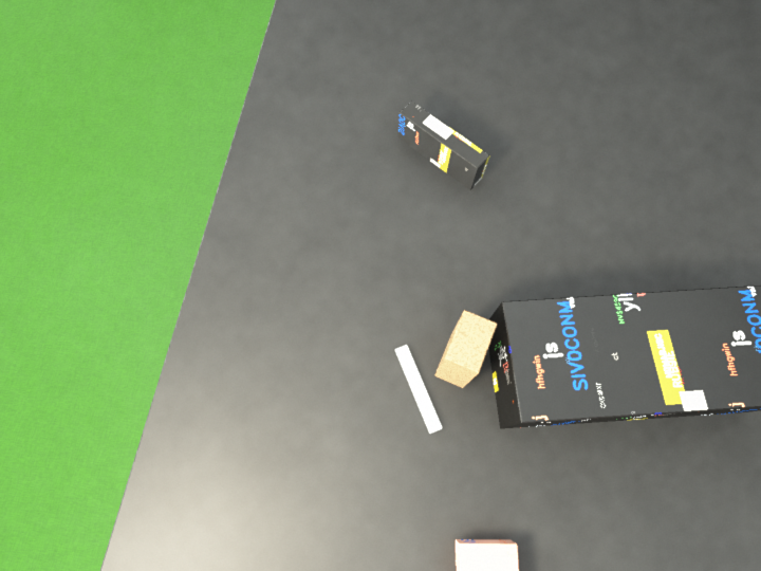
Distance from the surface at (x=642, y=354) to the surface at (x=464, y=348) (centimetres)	14.1 cm
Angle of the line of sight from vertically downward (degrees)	20°
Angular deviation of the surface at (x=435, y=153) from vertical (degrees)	0°
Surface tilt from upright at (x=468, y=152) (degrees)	89°
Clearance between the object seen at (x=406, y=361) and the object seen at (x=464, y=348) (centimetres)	1.3 cm
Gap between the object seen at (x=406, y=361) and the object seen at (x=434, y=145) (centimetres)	18.2 cm
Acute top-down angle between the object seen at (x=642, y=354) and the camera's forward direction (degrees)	88°
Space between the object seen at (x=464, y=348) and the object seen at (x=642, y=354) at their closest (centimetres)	0.9 cm
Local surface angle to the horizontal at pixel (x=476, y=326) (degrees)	0°
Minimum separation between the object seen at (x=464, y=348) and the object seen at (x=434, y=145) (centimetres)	16.0 cm
